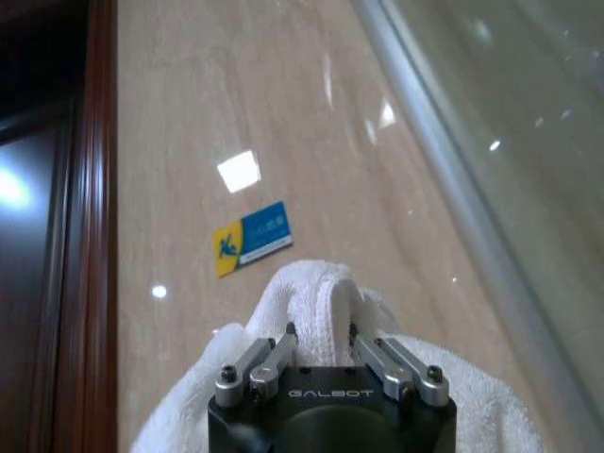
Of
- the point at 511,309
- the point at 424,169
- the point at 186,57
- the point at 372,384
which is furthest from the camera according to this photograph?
the point at 186,57

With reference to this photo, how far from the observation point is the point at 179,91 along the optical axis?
1.942 feet

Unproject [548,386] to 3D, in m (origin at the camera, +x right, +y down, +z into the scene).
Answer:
(0.274, 0.131, 0.342)

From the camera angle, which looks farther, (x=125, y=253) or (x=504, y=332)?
(x=125, y=253)

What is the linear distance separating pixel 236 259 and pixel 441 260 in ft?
0.96

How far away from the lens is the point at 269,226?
1.532 ft

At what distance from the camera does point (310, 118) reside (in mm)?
523

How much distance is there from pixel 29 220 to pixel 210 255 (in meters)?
0.51

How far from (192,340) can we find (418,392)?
0.37 meters

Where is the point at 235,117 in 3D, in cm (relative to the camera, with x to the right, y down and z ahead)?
(-12.9, -15.6, 55.1)

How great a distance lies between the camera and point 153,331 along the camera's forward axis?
44.2 cm

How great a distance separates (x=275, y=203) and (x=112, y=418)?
0.32 m

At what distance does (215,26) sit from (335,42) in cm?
25.9

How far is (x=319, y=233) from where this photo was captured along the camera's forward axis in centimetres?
45.5

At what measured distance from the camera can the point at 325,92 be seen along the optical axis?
1.760 feet

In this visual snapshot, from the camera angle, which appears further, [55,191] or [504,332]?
[55,191]

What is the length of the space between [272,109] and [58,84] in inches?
24.33

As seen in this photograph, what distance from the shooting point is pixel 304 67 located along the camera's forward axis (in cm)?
56.1

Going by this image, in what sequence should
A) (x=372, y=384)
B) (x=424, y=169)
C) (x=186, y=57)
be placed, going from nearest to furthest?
(x=372, y=384), (x=424, y=169), (x=186, y=57)

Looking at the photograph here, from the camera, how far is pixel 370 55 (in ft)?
1.77

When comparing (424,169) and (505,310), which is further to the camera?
(424,169)

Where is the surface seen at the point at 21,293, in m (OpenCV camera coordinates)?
(-0.580, 0.093, 0.612)

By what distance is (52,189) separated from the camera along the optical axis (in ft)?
2.24
